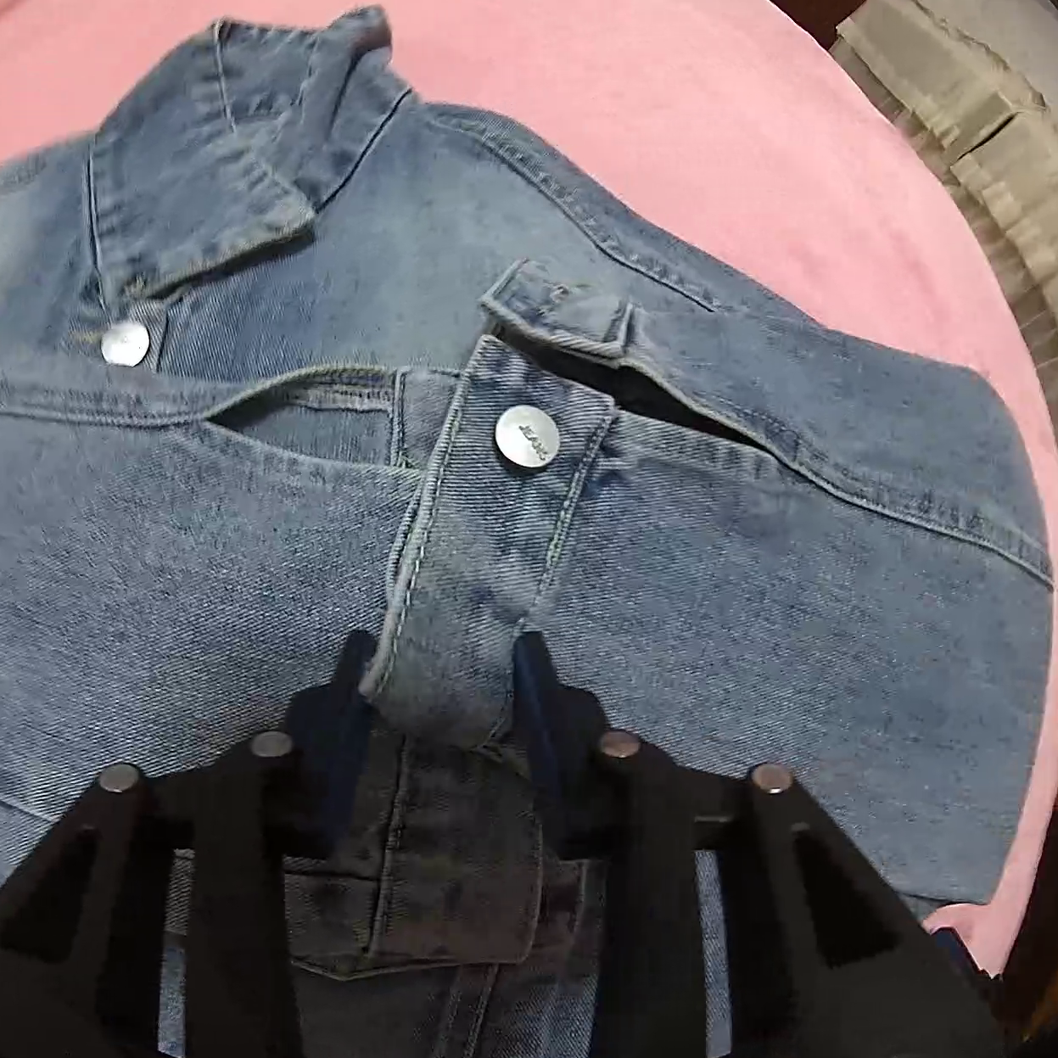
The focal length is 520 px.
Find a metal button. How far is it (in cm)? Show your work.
Position in the image: (525, 434)
Edges: (498, 421), (558, 451)
Span in the image = √((558 − 498)² + (451 − 421)²) = 67 px
Physical span ≈ 2.0 cm
Depth = focal length × physical span / span in the image = 520 × 2.0 / 67 = 15.5 cm
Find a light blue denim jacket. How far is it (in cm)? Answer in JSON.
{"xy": [53, 564], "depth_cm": 13.3}
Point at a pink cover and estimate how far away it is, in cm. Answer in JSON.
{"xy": [675, 86], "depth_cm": 25.0}
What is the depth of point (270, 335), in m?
0.159
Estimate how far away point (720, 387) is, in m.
0.173
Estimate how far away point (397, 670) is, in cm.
12.6
